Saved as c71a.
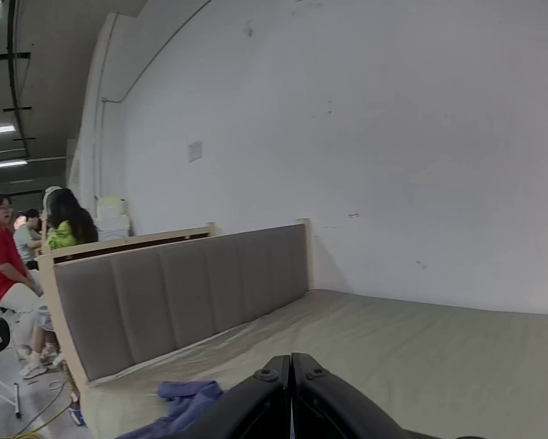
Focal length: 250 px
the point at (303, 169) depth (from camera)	1.35 m.
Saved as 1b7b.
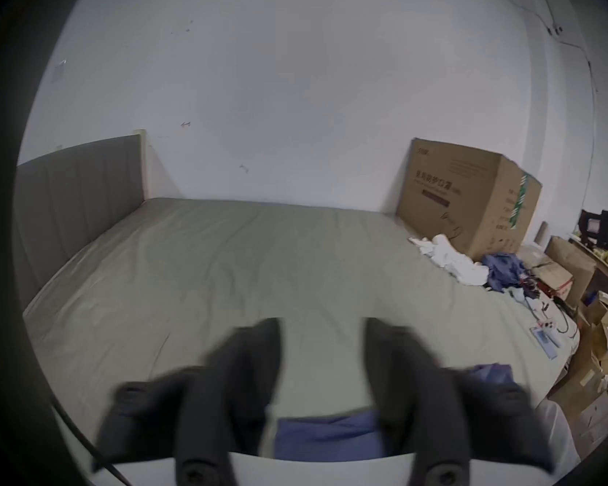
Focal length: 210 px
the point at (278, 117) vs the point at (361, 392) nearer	The point at (361, 392).
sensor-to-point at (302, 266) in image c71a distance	1.27 m.
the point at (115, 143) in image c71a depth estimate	3.76 m.
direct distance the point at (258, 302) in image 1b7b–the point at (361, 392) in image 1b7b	0.28 m.
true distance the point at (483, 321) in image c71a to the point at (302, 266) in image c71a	0.88 m.
